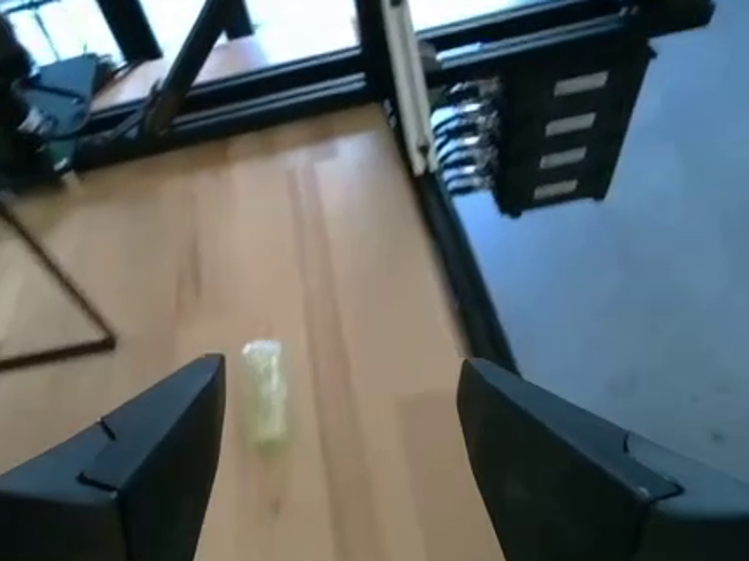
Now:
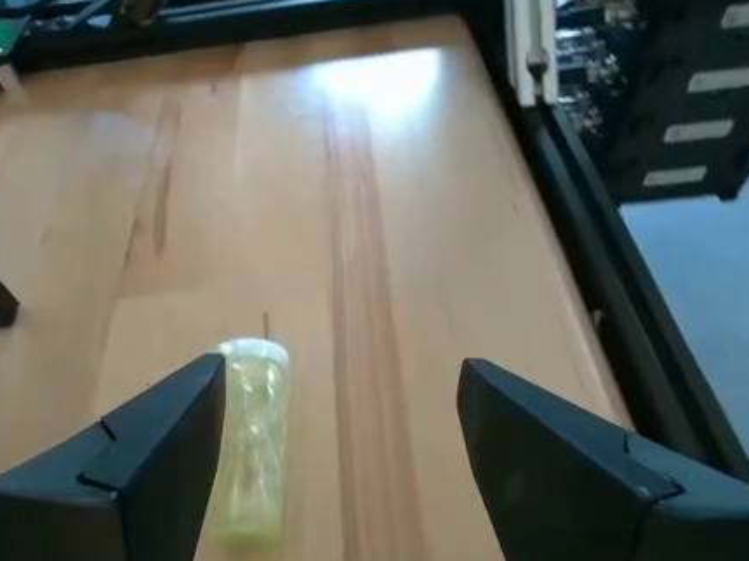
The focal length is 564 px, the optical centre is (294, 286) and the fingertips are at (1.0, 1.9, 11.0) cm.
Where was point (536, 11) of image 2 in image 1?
[417, 110]
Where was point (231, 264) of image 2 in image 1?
[243, 296]
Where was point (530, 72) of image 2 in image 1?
[419, 151]
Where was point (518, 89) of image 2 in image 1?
[413, 163]
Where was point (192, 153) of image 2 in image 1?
[207, 223]
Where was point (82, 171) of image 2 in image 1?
[137, 242]
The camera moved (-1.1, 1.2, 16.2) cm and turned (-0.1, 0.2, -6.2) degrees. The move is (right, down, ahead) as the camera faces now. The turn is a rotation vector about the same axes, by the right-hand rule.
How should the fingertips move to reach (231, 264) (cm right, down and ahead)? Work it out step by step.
Same point in image 1: (243, 296)
Lens distortion: small
With the camera's turn undone = (243, 296) rotated by (0.1, -0.2, 6.2) degrees = (240, 289)
Shift in y = 289 - 264 = 25 px
Pixels from centre = 289 - 286 = 3 px
Depth = (focal length * move down - pixels from centre * move ahead) / shift = (564 * 1.2 - 3 * 16.2) / 25 = (676.8 - 48.6) / 25 = 628.2 / 25 = 25.1 cm
Right of the camera = (x - centre x) * depth / focal length = (231 - 294) * 25.1 / 564 = -2.8 cm
Down from the camera = (y - centre y) * depth / focal length = (264 - 286) * 25.1 / 564 = -1.0 cm
Offset = (right, down, depth) - fingertips = (-2.8, -1.0, 25.1) - (1.0, 1.9, 11.0) = (-3.8, -2.9, 14.1) cm
Would the fingertips close on that exact spot? no
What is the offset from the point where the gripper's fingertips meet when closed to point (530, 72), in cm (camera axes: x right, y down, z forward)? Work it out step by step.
Same point in image 1: (419, 151)
Lens distortion: small
With the camera's turn undone = (419, 151) rotated by (0.1, -0.2, 6.2) degrees = (431, 164)
Shift in x = 431 - 530 = -99 px
Pixels from centre = 431 - 294 = 137 px
Depth = (focal length * move right - pixels from centre * move ahead) / shift = (564 * (-1.1) - 137 * 16.2) / (-99) = (-620.4 - 2219.4) / (-99) = -2839.8 / (-99) = 28.7 cm
Right of the camera: about 12.2 cm
Down from the camera: about -11.0 cm
Offset = (right, down, depth) - fingertips = (12.2, -11.0, 28.7) - (1.0, 1.9, 11.0) = (11.2, -12.9, 17.7) cm
Would the fingertips close on that exact spot? no
